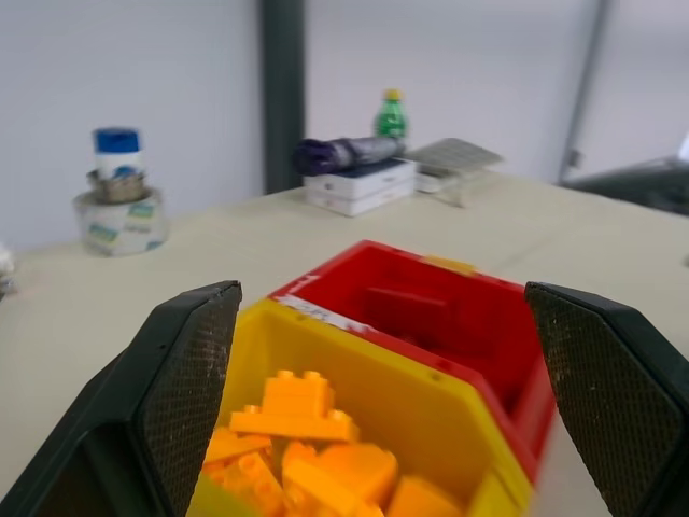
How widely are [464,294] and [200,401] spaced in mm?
256

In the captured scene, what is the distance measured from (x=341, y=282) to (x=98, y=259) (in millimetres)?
303

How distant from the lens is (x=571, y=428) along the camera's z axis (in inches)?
3.20

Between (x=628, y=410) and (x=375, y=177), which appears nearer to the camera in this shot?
(x=628, y=410)

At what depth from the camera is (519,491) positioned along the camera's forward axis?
0.594ft

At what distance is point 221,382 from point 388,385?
14.3 cm

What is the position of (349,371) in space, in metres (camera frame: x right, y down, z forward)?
(0.002, 0.058, 0.229)

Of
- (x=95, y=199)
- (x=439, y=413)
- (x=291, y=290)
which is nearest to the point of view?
(x=439, y=413)

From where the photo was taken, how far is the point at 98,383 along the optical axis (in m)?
0.061

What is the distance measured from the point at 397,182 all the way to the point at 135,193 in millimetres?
387

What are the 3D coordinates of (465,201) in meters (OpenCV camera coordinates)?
(0.198, -0.100, 0.702)

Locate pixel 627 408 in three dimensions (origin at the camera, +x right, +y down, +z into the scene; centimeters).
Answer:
(4.4, 2.3, 6.6)

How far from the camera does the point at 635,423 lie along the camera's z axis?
0.210 ft

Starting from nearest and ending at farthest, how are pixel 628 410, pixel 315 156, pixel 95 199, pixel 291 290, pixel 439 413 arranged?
pixel 628 410
pixel 439 413
pixel 291 290
pixel 95 199
pixel 315 156

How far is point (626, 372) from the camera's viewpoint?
0.066 meters

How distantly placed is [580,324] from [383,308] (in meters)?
0.235

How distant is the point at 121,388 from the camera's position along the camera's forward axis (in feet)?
0.193

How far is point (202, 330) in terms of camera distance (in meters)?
0.076

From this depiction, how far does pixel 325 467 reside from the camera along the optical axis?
198 millimetres

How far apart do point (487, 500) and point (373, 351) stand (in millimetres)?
84

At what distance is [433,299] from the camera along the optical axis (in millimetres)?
301

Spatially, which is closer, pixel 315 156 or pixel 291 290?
pixel 291 290

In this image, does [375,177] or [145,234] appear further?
[375,177]
